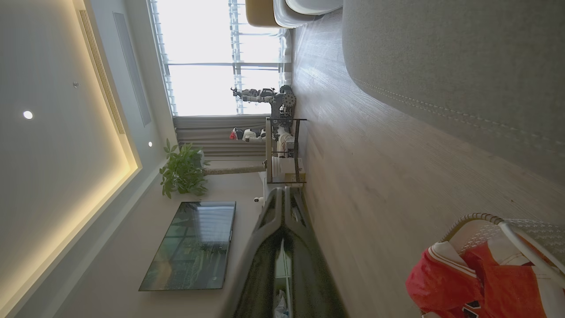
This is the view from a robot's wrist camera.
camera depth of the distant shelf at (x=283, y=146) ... 3.11 m
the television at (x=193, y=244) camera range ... 2.31 m
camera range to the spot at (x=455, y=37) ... 0.19 m
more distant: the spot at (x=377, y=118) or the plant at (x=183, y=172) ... the plant at (x=183, y=172)
